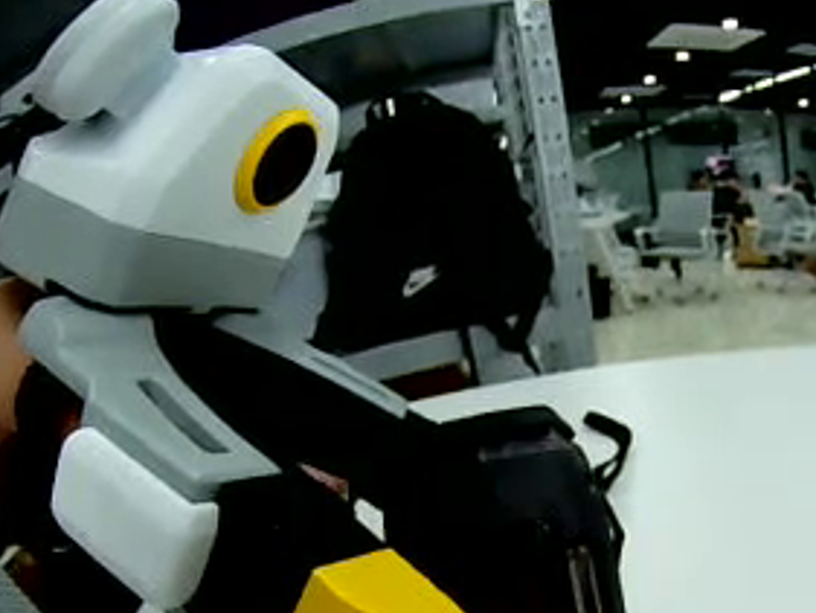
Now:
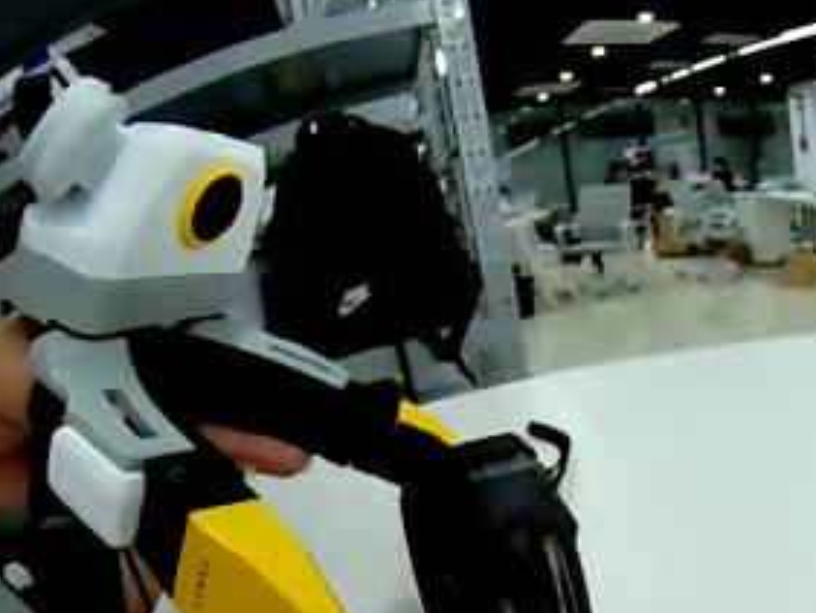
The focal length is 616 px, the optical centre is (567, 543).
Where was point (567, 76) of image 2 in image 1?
[651, 80]
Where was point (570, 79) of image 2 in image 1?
[654, 83]
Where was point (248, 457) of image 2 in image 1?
moved
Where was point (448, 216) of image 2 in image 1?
[522, 203]
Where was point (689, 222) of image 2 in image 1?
[770, 233]
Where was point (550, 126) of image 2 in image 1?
[633, 129]
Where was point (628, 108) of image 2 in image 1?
[712, 116]
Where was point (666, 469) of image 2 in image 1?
[736, 475]
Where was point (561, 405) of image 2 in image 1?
[626, 395]
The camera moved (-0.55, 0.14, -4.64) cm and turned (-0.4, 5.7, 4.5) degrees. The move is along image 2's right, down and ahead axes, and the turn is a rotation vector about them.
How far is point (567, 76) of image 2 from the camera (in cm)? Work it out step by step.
Match in image 1: (651, 80)
Lens distortion: too large to triangulate
Depth ≈ 436.9 cm
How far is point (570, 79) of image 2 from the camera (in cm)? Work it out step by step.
Match in image 1: (654, 83)
Lens distortion: too large to triangulate
Depth ≈ 436.9 cm
